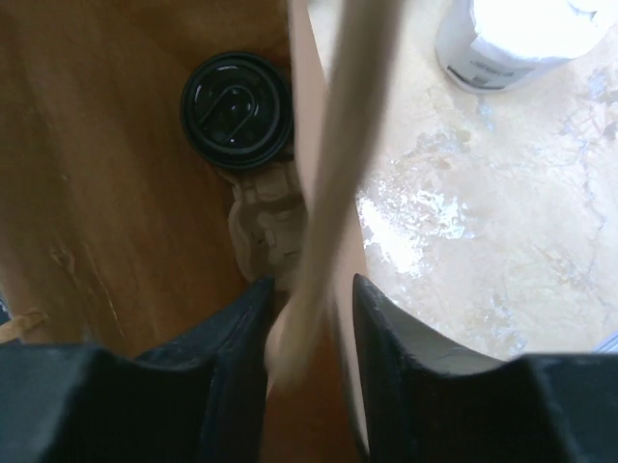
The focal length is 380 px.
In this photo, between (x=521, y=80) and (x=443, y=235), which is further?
(x=443, y=235)

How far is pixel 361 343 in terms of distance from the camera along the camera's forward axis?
0.118 meters

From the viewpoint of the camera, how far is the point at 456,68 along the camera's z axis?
373 mm

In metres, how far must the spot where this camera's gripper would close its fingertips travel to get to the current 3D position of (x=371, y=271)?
0.279

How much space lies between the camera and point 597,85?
40.3 cm

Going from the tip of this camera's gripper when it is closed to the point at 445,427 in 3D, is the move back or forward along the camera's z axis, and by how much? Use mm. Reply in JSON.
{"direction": "back", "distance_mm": 96}

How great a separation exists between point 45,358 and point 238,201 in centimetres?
34.8

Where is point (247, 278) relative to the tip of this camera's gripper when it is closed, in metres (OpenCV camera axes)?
(-0.067, 0.023, 0.229)

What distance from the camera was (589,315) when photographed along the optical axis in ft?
1.387

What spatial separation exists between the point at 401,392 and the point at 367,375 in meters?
0.043

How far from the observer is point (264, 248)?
15.65 inches

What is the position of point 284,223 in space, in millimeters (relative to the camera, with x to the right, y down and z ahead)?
(-34, -15, 401)

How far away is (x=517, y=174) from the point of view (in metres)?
0.411

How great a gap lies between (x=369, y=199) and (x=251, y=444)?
340 millimetres

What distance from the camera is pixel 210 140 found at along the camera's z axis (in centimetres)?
29.0

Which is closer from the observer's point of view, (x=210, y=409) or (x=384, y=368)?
(x=210, y=409)

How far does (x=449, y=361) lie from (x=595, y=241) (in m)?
0.451

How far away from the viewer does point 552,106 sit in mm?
405

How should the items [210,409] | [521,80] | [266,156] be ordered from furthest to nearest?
[521,80] > [266,156] > [210,409]

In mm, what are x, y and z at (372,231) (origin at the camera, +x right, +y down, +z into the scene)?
(61, -7, 417)

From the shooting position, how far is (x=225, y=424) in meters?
0.070

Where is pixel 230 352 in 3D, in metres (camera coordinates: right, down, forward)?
(-0.017, 0.023, 0.075)

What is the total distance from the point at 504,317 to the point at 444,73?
0.907 ft

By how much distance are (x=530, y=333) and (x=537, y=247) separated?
9.8cm

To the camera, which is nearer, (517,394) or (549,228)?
(517,394)

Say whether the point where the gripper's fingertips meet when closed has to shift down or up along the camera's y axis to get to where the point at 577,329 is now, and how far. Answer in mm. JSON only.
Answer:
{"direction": "down", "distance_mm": 86}

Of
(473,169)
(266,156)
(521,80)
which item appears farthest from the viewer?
(473,169)
